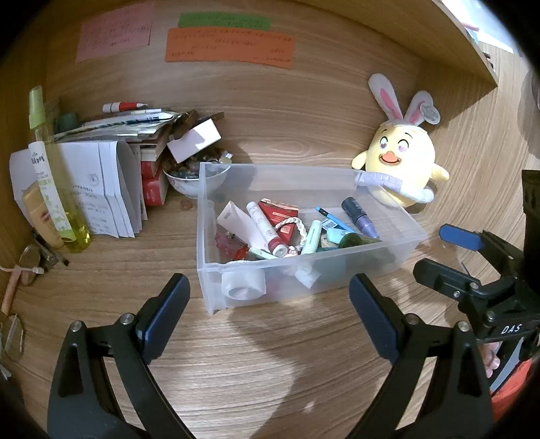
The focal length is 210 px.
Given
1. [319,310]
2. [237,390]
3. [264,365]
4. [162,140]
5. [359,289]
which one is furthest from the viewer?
[162,140]

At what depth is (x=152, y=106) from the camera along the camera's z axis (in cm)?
26.4

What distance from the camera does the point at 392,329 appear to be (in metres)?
0.062

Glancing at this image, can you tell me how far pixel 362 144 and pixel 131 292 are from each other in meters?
0.501

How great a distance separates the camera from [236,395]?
122 millimetres

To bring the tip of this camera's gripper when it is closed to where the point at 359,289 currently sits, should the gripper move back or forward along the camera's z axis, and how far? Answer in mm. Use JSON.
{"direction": "back", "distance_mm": 33}

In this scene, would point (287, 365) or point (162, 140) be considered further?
point (162, 140)

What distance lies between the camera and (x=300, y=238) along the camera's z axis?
0.279 meters

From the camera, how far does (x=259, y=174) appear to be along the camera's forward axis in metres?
0.272

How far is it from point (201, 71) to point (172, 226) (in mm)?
244

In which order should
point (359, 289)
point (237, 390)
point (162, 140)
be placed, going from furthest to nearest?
point (162, 140)
point (237, 390)
point (359, 289)

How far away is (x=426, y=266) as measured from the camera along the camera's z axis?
110 mm

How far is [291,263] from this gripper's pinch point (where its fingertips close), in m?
0.026

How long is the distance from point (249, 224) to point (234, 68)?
25.1cm

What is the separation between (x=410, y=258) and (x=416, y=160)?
0.176 meters

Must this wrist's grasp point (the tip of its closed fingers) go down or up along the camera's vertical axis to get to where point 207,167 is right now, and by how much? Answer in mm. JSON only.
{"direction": "up", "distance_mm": 99}

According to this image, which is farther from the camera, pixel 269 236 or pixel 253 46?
pixel 253 46

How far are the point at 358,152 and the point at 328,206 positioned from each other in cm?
18.8

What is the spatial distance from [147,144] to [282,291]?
0.730ft

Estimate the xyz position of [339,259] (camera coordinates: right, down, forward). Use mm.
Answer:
(60, 35, 168)

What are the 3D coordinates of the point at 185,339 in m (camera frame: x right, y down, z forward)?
(-0.076, 0.110, 0.153)

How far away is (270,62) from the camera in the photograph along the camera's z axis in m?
0.274

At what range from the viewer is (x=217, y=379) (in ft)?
0.428

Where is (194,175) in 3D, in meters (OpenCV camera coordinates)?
(-0.103, -0.058, 0.265)

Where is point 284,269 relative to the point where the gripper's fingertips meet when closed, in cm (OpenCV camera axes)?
(1.1, 0.4, 2.4)

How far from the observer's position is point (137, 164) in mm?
216
